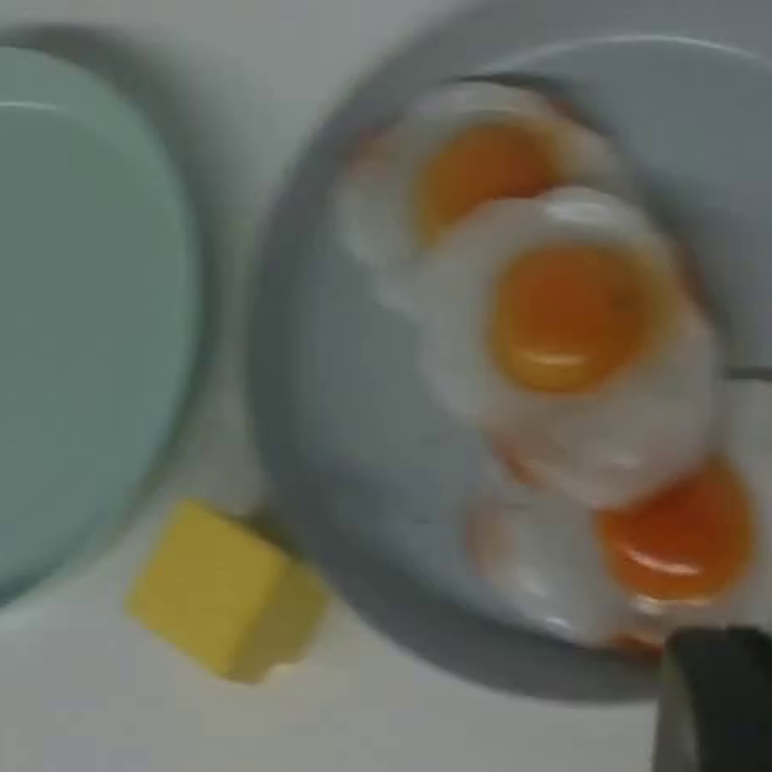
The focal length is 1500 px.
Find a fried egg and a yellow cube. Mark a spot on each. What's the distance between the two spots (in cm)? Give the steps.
Fried egg: at (486, 142), depth ≈ 39.6 cm
Yellow cube: at (228, 597), depth ≈ 36.8 cm
Difference in the image plane ≈ 13.4 cm
Depth difference = 39.6 − 36.8 = 2.8 cm
Total distance = √(difference in the image plane² + depth difference²) = √(13.4² + 2.8²) = 13.7 cm
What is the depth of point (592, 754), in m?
0.356
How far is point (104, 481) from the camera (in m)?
0.431
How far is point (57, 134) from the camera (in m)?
0.472
